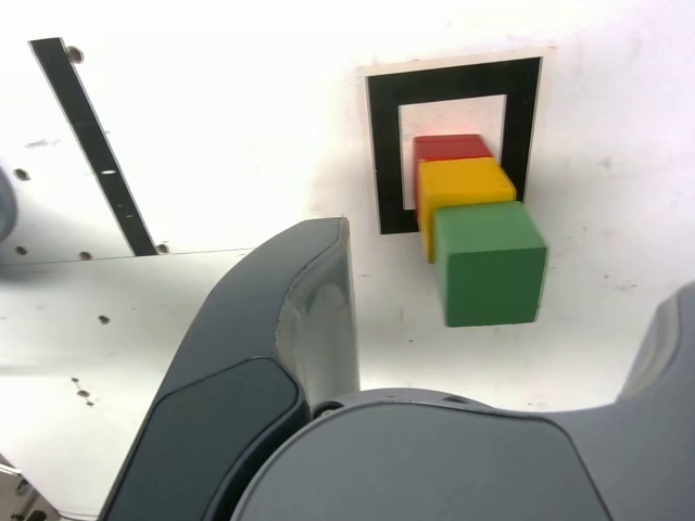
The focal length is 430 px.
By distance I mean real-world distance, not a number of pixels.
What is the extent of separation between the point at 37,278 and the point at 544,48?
39.8 centimetres

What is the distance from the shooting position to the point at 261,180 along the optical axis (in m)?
0.283

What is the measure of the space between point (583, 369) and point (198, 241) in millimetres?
340

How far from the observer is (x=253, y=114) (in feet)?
0.847

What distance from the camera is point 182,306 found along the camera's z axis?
0.351 meters

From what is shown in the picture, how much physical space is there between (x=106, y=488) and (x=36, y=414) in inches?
6.15

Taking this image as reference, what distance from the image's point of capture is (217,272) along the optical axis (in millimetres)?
329

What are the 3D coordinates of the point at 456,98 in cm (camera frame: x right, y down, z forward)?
(6.6, -9.5, 24.7)

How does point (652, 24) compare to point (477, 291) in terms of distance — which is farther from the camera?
point (652, 24)

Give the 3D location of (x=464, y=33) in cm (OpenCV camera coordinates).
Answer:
(6.5, -12.3, 22.8)

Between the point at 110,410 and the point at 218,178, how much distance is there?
12.15 inches

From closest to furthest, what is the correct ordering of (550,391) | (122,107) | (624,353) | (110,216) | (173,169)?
(122,107) → (173,169) → (110,216) → (624,353) → (550,391)

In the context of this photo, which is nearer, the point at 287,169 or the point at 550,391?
the point at 287,169

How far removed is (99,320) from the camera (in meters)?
0.365

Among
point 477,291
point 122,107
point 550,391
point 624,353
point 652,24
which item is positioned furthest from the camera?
point 550,391

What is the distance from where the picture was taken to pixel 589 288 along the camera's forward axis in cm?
31.9

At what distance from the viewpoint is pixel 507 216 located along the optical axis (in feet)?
0.597

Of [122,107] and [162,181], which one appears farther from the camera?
[162,181]

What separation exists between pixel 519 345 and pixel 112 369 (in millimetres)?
373

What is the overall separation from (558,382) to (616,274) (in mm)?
121

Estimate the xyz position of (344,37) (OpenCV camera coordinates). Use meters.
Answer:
(0.000, -0.123, 0.232)

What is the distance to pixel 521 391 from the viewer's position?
388mm

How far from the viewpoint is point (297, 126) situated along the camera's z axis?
261mm
